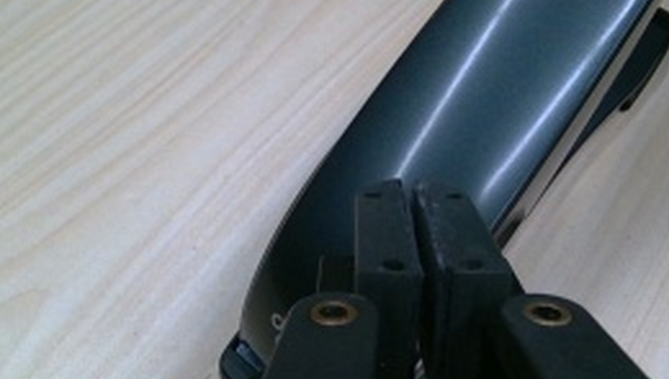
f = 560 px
Input: If I'm looking through this camera, how far away is the stapler at 495,88 in millimetres?
Output: Close to 127 mm.
Input: Find the depth of the surface at 353,65. Answer in millimetres.
Output: Maybe 231 mm.
Input: Give me the range from the camera to the surface at 346,223. Answer in millimetres.
Output: Around 116 mm.
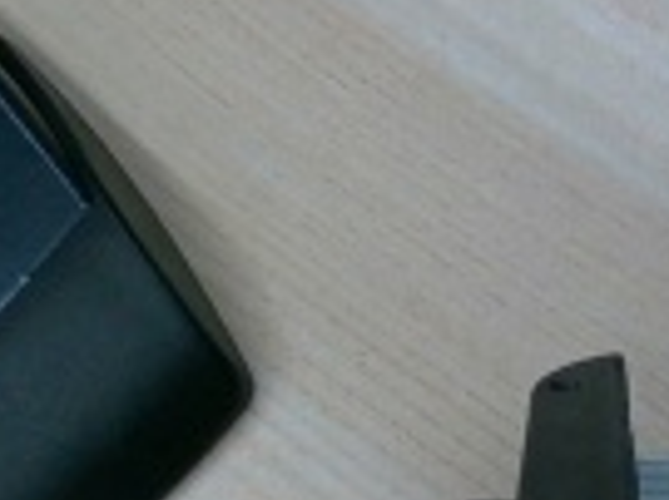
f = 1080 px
Input: If I'm looking through this camera, how far away is the surface at 265,170 in millimetres?
Output: Close to 151 mm.
Input: Find the depth of the surface at 621,141. Answer in millimetres.
Output: Maybe 136 mm.
Input: Give me the range from the camera to the surface at 616,96. Answer in millimetres.
Output: Around 138 mm.
